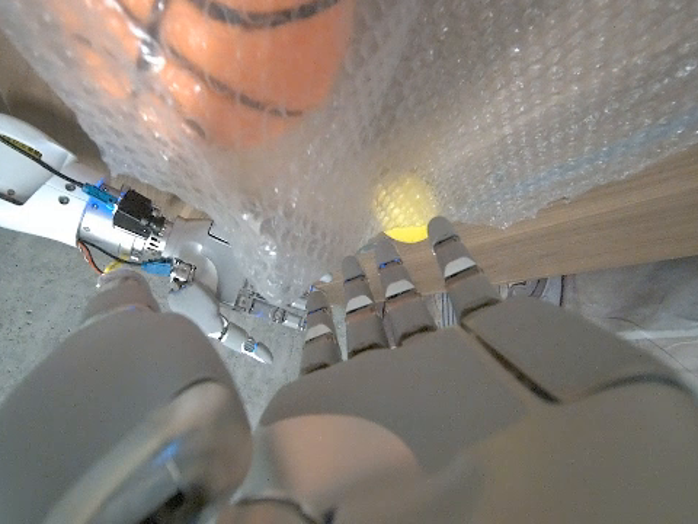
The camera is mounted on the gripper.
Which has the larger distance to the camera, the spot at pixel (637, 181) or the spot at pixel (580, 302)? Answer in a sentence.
Checking the spot at pixel (637, 181) against the spot at pixel (580, 302), the farther from the camera turns out to be the spot at pixel (580, 302).
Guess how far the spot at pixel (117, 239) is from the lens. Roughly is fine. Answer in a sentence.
The distance from the camera to the spot at pixel (117, 239) comes out to 31 cm.
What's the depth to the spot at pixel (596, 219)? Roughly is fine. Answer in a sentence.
The spot at pixel (596, 219) lies at roughly 36 cm from the camera.
